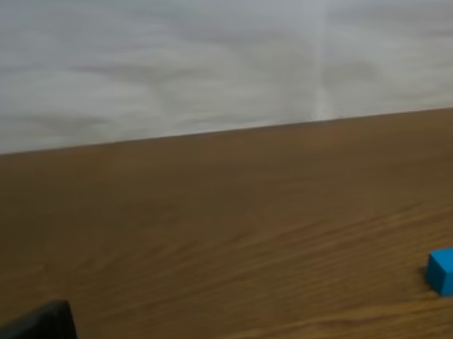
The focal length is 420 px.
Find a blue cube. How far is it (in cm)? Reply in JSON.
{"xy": [449, 273], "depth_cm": 33.9}
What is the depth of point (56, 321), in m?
0.092
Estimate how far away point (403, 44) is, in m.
0.662
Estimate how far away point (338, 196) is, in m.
0.488
